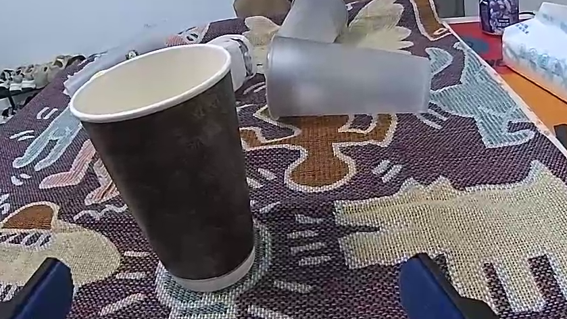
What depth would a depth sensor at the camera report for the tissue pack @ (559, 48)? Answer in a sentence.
It's roughly 32.9 cm from the lens.
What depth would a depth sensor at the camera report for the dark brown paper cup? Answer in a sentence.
It's roughly 17.6 cm from the lens.
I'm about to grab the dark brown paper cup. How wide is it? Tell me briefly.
Roughly 6.9 cm.
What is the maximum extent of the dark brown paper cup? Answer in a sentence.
I make the dark brown paper cup about 14.1 cm.
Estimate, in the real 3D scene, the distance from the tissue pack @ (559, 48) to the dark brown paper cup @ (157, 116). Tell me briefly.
roughly 41.2 cm
